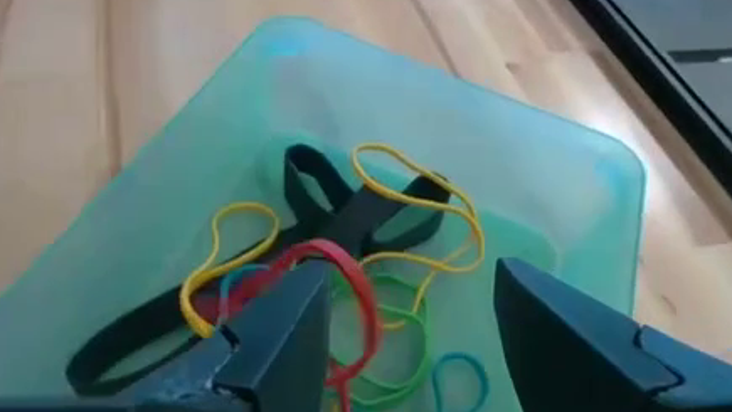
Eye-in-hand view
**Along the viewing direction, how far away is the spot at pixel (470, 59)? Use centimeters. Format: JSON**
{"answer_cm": 37.1}

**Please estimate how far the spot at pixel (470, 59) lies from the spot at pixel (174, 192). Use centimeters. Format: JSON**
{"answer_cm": 21.6}

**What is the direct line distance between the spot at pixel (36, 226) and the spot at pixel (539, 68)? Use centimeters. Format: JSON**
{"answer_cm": 31.7}

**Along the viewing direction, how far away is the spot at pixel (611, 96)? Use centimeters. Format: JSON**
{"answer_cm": 37.2}

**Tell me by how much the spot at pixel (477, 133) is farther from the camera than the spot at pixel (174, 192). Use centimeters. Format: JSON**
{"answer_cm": 4.4}

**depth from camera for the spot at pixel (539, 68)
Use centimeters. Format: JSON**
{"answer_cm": 37.8}

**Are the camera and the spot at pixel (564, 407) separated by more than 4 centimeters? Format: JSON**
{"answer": true}

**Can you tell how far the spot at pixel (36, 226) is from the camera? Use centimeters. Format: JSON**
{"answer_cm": 24.6}

